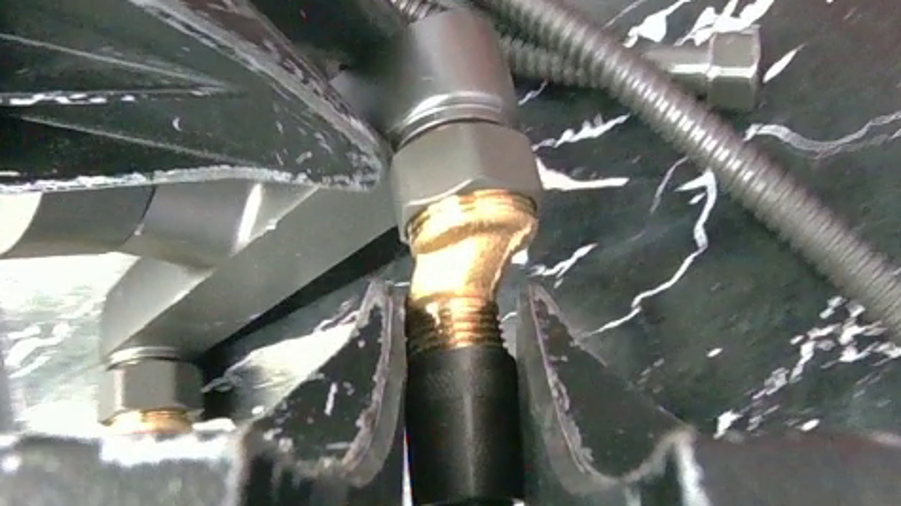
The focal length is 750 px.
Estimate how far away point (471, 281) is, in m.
0.136
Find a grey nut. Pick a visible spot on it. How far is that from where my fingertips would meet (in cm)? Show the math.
Where the fingertips would meet: pixel (476, 296), depth: about 14.9 cm
Grey nut: pixel (463, 158), depth: about 14.1 cm
Forward = object depth - fingertip depth = 14.1 - 14.9 = -0.8 cm
Right of the fingertips: about -0.2 cm
Down from the fingertips: about -2.7 cm
Straight-line distance = sqrt(forward^2 + right^2 + down^2) = sqrt((-0.8)^2 + (-0.2)^2 + (-2.7)^2) = 2.8 cm
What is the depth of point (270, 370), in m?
0.245
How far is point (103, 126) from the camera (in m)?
0.134
